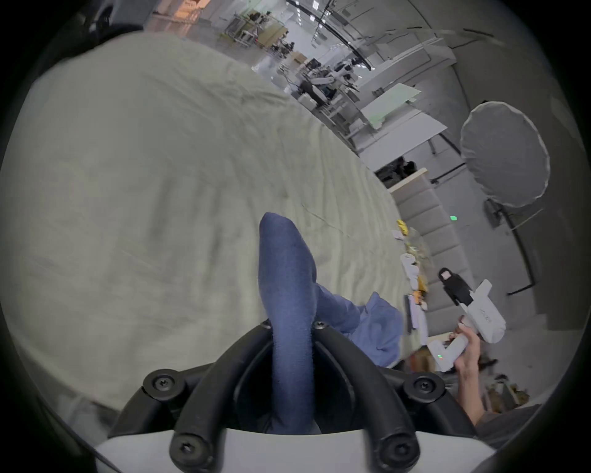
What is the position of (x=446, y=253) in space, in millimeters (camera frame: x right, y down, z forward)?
(920, 100, 813)

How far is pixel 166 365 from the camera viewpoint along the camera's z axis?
0.110 meters

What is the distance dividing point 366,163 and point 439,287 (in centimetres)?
283.9

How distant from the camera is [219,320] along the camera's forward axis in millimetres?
169

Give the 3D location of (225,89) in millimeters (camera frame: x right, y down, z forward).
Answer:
(-200, -424, 357)

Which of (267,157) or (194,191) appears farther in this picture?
(267,157)

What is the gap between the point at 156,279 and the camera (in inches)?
5.54

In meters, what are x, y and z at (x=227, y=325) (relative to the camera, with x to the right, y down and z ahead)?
(-0.078, 0.099, 0.173)

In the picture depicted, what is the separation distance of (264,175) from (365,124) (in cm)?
427.2

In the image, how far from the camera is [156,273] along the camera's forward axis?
0.143m

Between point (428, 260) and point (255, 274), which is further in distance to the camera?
point (428, 260)

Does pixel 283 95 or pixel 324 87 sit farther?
pixel 324 87

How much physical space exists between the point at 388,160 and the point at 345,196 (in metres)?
2.676

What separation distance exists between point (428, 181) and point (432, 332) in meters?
1.040

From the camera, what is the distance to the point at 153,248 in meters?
0.149

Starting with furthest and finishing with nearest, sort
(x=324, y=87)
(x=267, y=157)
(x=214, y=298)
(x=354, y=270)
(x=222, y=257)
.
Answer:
1. (x=324, y=87)
2. (x=354, y=270)
3. (x=267, y=157)
4. (x=222, y=257)
5. (x=214, y=298)

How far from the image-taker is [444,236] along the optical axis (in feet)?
2.785

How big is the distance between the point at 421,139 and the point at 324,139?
2.583 m

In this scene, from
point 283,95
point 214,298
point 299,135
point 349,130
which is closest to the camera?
point 214,298

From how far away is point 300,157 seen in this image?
17.83 inches

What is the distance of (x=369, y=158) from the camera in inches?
117.09

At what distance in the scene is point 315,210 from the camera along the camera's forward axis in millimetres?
391

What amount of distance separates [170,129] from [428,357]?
254.8 cm
